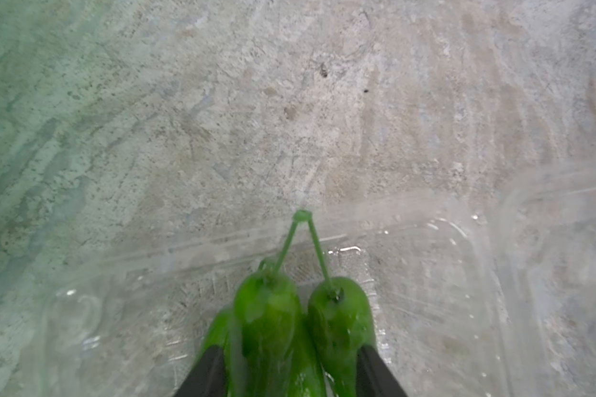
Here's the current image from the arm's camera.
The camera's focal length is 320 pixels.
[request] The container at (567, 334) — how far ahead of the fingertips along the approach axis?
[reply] Along the tool axis, the container at (567, 334) sits beyond the tool tip by 5 cm.
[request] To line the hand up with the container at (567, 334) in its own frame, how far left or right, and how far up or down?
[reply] To center the container at (567, 334) on the tool axis, the gripper moves 14 cm right and 5 cm down.
